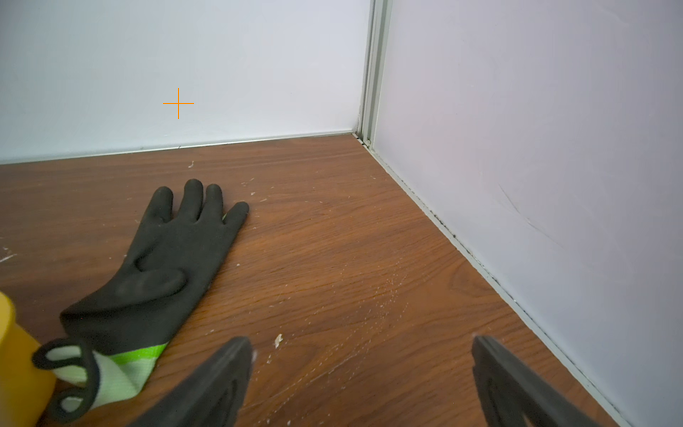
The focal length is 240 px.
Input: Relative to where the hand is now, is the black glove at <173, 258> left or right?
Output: Left
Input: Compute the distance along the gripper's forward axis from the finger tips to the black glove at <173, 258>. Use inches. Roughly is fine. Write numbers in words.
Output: Five inches
